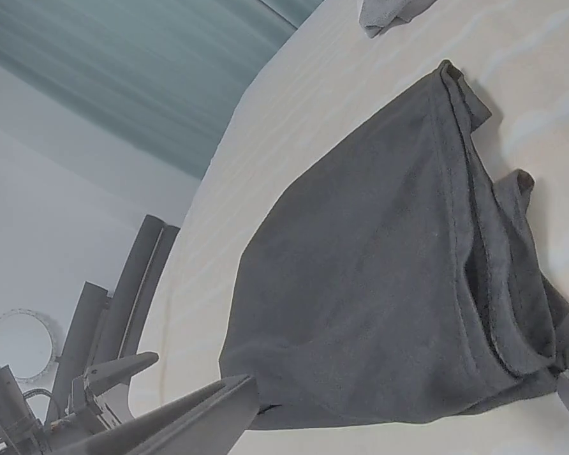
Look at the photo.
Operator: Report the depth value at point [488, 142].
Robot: 6.5 inches
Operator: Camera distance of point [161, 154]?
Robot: 104.9 inches
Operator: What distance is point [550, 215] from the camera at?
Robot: 4.5 inches
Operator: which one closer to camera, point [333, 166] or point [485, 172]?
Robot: point [485, 172]
